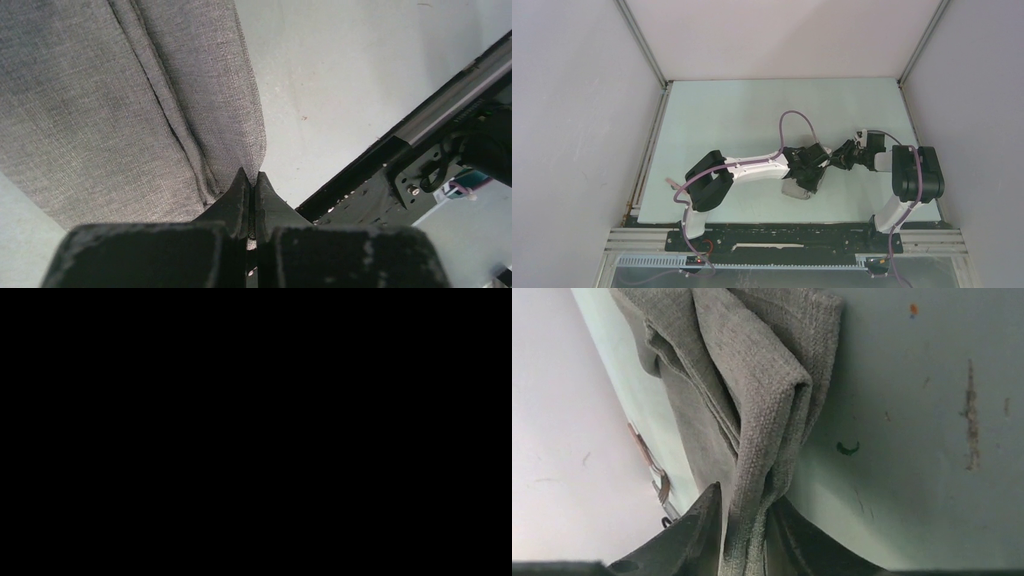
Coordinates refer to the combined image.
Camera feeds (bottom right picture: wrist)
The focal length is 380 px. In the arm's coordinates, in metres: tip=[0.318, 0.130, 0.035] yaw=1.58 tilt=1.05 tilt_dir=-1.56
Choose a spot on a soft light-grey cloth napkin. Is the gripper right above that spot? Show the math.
Soft light-grey cloth napkin: pixel (757, 369)
Where the gripper would land: (796, 464)
Offset right in the picture ≈ 0.000 m
Offset up in the picture ≈ 0.059 m
Picture right, in the arm's axes = (cos(yaw), sin(yaw)) = (cos(1.58), sin(1.58)) = (-0.009, 1.000)
Picture up, in the arm's axes = (-sin(yaw), cos(yaw)) = (-1.000, -0.009)
Move = offset right · picture right + offset up · picture up = 0.000 · (-0.009, 1.000) + 0.059 · (-1.000, -0.009) = (-0.059, -0.001) m
New position = tip + move = (0.318, 0.130) + (-0.059, -0.001) = (0.259, 0.129) m
Distance to move = √((-0.059)² + (-0.001)²) = 0.059 m
Lined up (within 0.02 m)? 0.059 ≥ 0.02, so no
